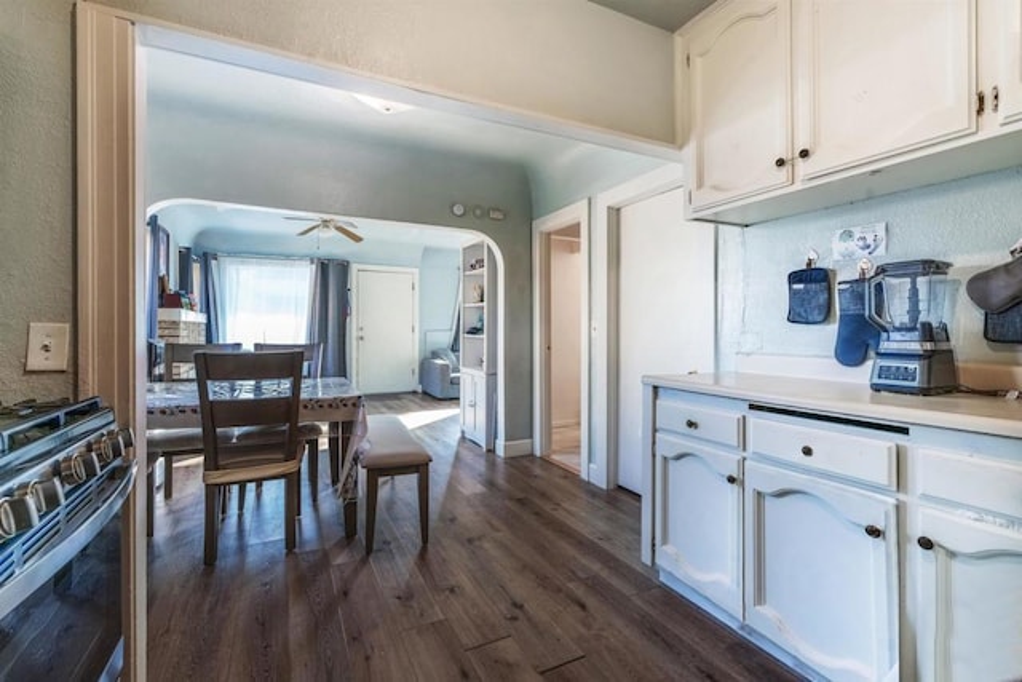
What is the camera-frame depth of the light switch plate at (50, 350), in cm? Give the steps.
Opposite edges: (47, 322), (47, 372)
Real span parallel to the image plane ≈ 11.8 cm
Span in pixels = 372 − 322 = 50 px
Focal length ≈ 460 px
Distance = focal length × real span / span in pixels = 460 × 11.8 / 50 = 108.6 cm
